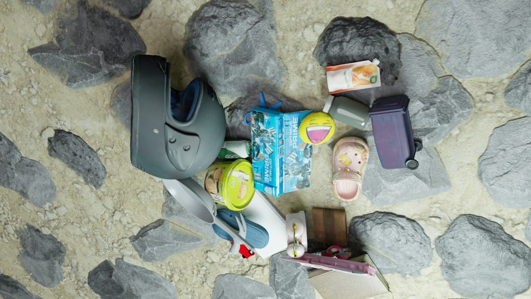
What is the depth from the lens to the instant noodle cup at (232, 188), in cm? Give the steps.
Edges: (238, 158), (238, 211)
Real size parallel to the image plane ≈ 15.0 cm
Size in the image = 211 − 158 = 53 px
Focal length ≈ 380 px
Distance = focal length × real size / size in the image = 380 × 15.0 / 53 = 107.5 cm
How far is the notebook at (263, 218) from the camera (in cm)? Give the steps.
Edges: (255, 190), (279, 252)
Real size parallel to the image plane ≈ 20.8 cm
Size in the image = √((279 − 255)² + (252 − 190)²) = 66 px
Distance = focal length × real size / size in the image = 380 × 20.8 / 66 = 119.8 cm
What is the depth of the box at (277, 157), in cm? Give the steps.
Edges: (276, 110), (276, 197)
Real size parallel to the image plane ≈ 23.0 cm
Size in the image = 197 − 110 = 87 px
Distance = focal length × real size / size in the image = 380 × 23.0 / 87 = 100.5 cm
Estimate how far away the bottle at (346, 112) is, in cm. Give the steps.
Edges: (325, 103), (369, 119)
Real size parallel to the image plane ≈ 11.4 cm
Size in the image = √((369 − 325)² + (119 − 103)²) = 47 px
Distance = focal length × real size / size in the image = 380 × 11.4 / 47 = 92.2 cm
